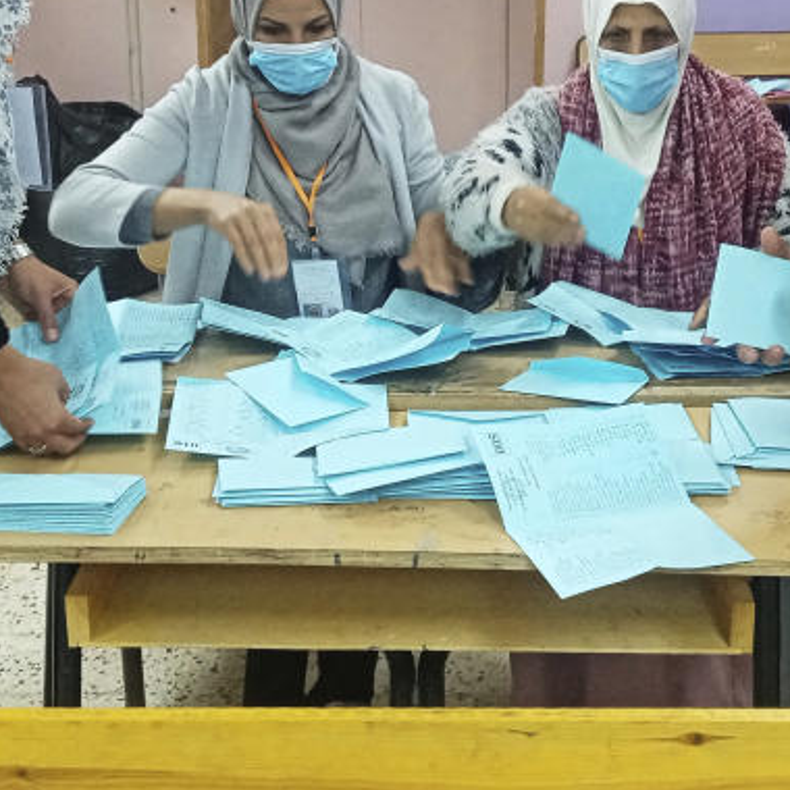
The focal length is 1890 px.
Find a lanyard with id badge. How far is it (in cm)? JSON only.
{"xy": [314, 269], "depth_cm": 254.7}
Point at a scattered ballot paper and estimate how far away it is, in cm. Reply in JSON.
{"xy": [597, 502], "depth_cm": 187.7}
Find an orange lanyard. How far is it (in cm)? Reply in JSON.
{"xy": [294, 175], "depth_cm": 272.5}
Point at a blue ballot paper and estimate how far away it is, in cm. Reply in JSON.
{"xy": [50, 502], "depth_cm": 184.3}
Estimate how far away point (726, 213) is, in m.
2.632
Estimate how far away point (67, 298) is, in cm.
218.7
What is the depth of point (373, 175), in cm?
274.0
